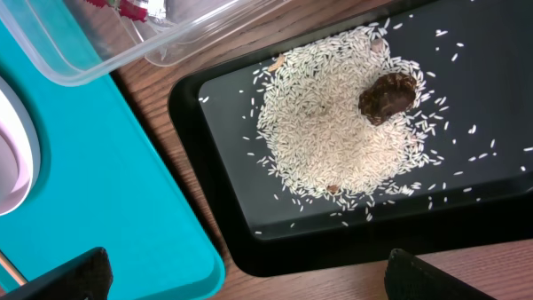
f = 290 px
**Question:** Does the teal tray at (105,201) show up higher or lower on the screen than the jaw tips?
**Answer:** higher

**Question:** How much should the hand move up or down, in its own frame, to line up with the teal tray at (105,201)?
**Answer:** 98 millimetres down

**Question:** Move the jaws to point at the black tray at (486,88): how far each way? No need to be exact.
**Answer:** 175 millimetres to the right and 31 millimetres up

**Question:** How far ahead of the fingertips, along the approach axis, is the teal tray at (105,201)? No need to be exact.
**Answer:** about 188 millimetres

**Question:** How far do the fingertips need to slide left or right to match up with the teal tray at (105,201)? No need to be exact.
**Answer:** 153 millimetres to the left

